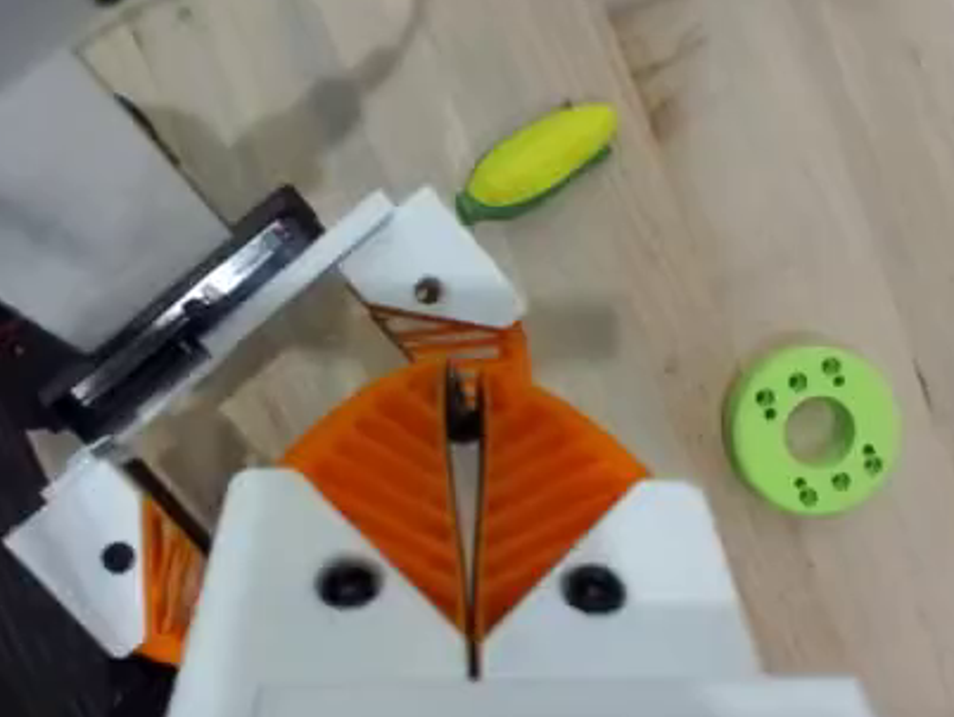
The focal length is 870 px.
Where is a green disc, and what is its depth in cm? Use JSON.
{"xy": [824, 478], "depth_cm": 45.2}
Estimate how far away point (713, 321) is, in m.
0.462
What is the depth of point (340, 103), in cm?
44.3
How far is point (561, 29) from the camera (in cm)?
44.6
